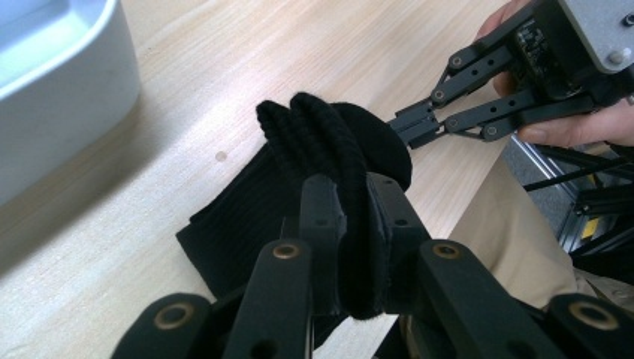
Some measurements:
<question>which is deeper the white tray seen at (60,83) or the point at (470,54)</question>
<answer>The point at (470,54)</answer>
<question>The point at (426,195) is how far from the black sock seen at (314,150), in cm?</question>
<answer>Approx. 13.7 centimeters</answer>
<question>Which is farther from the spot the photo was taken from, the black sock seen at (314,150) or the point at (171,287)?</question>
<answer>The point at (171,287)</answer>
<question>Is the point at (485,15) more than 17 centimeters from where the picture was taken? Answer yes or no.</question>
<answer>Yes</answer>
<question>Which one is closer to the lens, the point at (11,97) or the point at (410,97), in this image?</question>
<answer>The point at (11,97)</answer>
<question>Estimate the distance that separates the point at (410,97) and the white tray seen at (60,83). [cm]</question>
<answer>Approx. 21.5 centimeters</answer>
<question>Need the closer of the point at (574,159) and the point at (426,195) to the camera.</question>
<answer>The point at (426,195)</answer>
